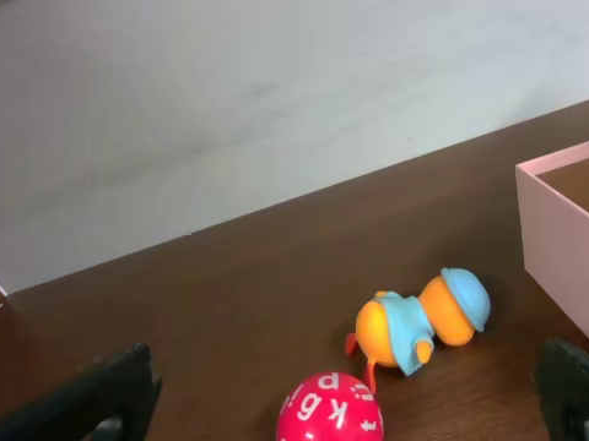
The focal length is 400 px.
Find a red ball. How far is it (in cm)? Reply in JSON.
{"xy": [330, 412], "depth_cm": 21.2}
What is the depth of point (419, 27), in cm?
54.0
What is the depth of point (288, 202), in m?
0.622
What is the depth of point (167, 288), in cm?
50.5
